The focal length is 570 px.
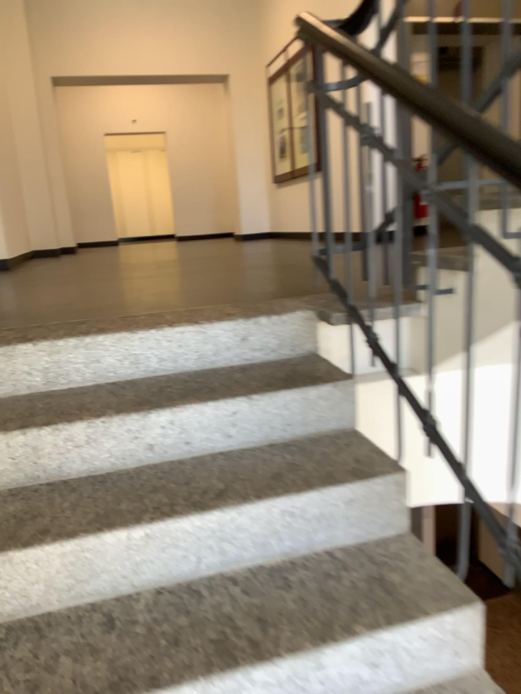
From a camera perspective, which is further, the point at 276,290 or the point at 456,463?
the point at 276,290

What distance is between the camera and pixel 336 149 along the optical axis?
1.89 metres

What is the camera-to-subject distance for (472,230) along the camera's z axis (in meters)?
1.19

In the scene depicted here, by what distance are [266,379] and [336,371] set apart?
0.24m

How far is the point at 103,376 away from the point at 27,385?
221 mm

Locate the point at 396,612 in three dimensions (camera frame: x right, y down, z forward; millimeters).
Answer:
(278, 556, 1167)

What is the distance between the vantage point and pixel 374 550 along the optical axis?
139cm

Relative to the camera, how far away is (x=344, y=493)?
1.38 m

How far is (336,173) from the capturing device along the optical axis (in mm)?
1854

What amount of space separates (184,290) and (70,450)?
48.3 inches

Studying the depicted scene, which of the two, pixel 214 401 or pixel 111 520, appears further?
pixel 214 401

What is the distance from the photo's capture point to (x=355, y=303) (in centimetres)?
182

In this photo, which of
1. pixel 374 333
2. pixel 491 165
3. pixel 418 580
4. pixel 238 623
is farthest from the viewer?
pixel 374 333

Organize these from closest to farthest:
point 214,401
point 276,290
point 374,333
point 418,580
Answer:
point 418,580
point 214,401
point 374,333
point 276,290

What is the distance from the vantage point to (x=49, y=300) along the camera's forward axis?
2500 mm

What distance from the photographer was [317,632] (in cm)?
112

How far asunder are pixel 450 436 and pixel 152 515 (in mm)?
992

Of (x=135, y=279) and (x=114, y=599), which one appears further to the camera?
(x=135, y=279)

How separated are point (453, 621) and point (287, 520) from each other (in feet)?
1.32

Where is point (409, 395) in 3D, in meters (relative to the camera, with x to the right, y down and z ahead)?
(0.38, 0.14, 1.45)

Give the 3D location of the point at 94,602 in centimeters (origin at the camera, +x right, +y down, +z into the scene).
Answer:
(-36, 58, 127)

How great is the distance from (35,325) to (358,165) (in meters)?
1.20

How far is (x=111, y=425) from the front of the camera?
150 centimetres
